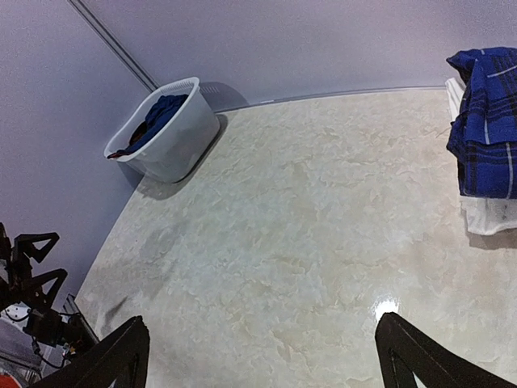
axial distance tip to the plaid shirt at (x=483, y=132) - 0.154 metres
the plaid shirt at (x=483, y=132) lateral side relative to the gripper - right
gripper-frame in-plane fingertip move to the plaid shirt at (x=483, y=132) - right 0.227 metres, up 0.054 metres
